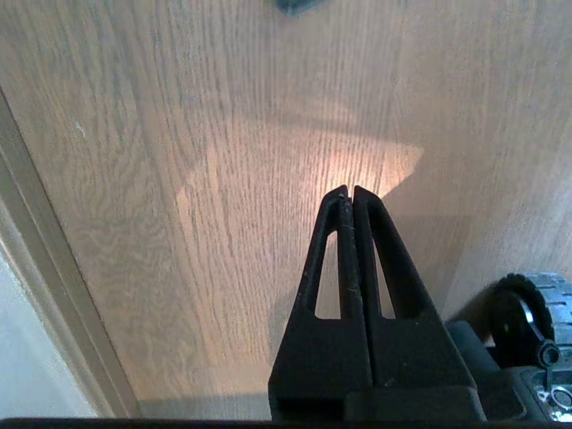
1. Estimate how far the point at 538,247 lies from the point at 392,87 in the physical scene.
Roughly 319 millimeters.
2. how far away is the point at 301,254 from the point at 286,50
244 millimeters
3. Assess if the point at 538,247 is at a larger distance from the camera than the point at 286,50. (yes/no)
yes
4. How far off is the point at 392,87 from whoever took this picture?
Its depth is about 377 millimeters.
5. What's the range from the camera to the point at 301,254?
495 millimeters, roughly.
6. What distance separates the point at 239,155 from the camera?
416 millimeters from the camera.
